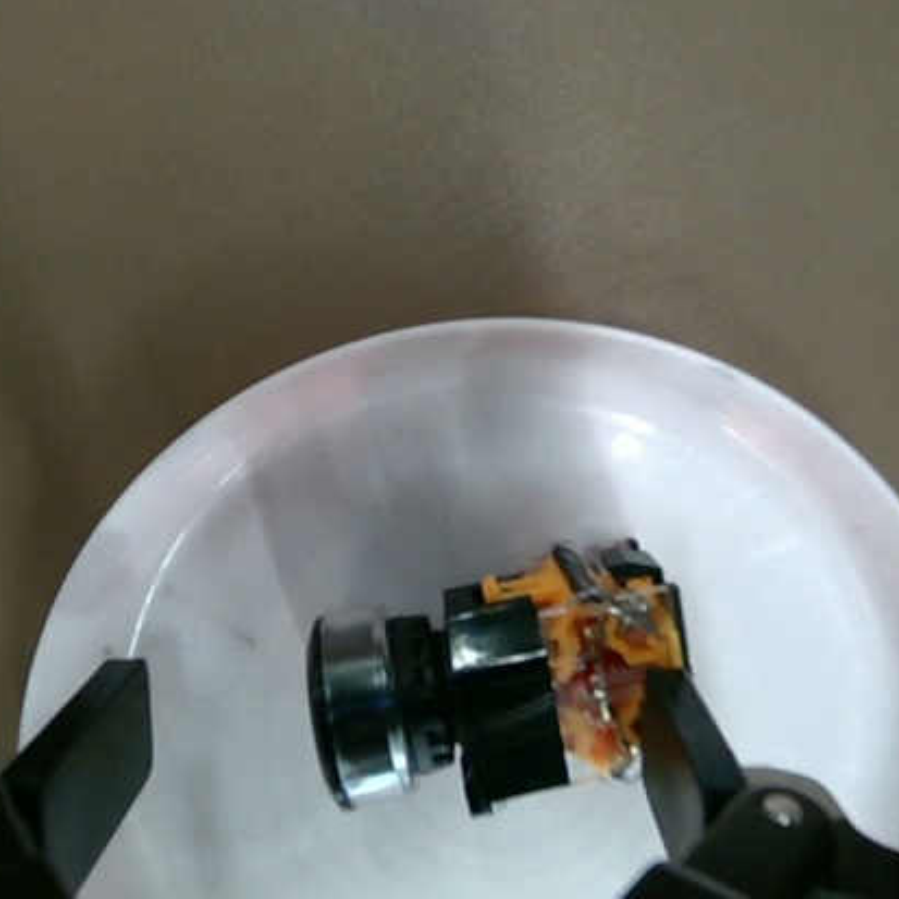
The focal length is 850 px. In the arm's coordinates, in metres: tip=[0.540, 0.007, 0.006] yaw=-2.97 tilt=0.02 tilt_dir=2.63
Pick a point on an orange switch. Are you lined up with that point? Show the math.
Orange switch: at (553, 693)
Spot straight below the gripper: (404, 686)
Error right in the image: about 0.027 m
Error up in the image: about 0.008 m
Image right, in the arm's axes = (cos(yaw), sin(yaw)) = (cos(-2.97), sin(-2.97)) = (-0.985, -0.171)
Image up, in the arm's axes = (-sin(yaw), cos(yaw)) = (0.171, -0.985)
Move = error right * image right + error up * image up = 0.027 * (-0.985, -0.171) + 0.008 * (0.171, -0.985) = (-0.025, -0.012) m
Target = tip + move = (0.540, 0.007) + (-0.025, -0.012) = (0.515, -0.005) m
Distance to move = sqrt((-0.025)^2 + (-0.012)^2) = 0.028 m
Lined up (within 0.02 m)? 0.028 >= 0.02, so no
